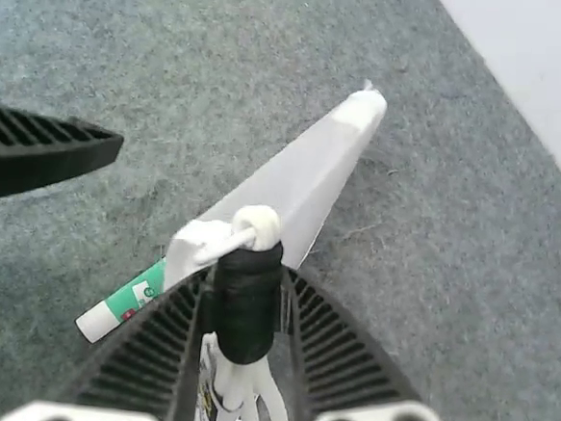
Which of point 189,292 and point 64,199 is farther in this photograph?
point 64,199

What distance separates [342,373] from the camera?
9.0 cm

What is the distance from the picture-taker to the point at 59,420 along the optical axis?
2.84 inches

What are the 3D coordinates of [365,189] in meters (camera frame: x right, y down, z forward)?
(0.074, -0.019, 0.380)

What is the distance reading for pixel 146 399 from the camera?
0.081m

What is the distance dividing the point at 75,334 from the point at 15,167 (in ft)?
0.750

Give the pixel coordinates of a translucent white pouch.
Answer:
(298, 188)

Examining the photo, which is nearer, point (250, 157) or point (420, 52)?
point (250, 157)

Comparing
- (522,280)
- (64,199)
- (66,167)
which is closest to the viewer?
(66,167)

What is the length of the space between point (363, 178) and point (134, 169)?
0.192m

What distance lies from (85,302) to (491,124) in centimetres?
40.3

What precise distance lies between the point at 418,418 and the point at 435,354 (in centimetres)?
30.4

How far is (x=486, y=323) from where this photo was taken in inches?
14.67

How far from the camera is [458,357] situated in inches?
14.03

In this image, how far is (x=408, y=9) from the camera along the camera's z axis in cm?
45.5

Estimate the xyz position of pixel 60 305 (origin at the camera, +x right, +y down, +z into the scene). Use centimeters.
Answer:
(-15.0, 6.5, 29.7)

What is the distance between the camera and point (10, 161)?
3.85 inches

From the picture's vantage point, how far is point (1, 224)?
30.2cm
